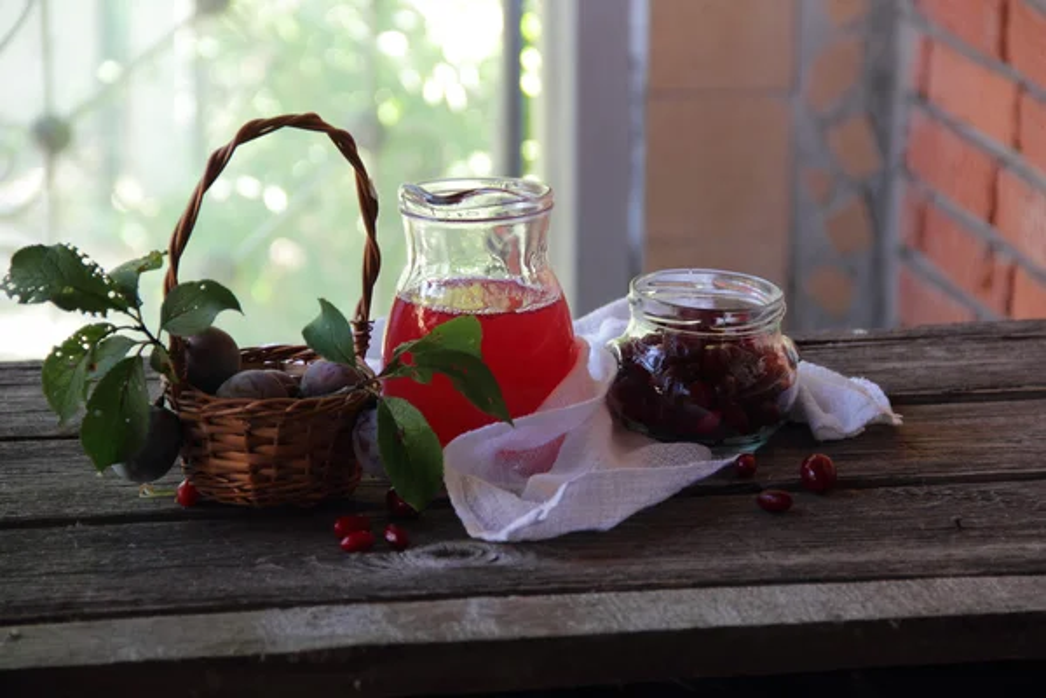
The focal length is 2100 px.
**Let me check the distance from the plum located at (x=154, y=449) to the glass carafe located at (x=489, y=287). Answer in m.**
0.25 meters

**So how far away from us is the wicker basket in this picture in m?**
1.33 meters

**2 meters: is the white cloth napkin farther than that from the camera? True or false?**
false

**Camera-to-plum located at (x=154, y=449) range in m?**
1.33 meters

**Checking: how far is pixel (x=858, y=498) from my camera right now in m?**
1.39 meters

